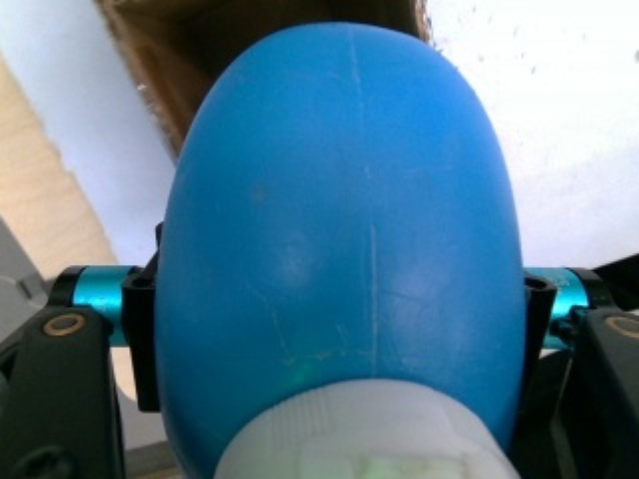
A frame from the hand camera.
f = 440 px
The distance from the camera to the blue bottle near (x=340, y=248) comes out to 2.6 in.
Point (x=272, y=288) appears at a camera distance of 2.5 in.
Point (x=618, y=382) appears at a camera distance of 2.6 in.
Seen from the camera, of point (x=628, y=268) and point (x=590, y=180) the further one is point (x=628, y=268).
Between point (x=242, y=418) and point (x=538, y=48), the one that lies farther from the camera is point (x=538, y=48).
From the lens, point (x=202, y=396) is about 2.6 in away.
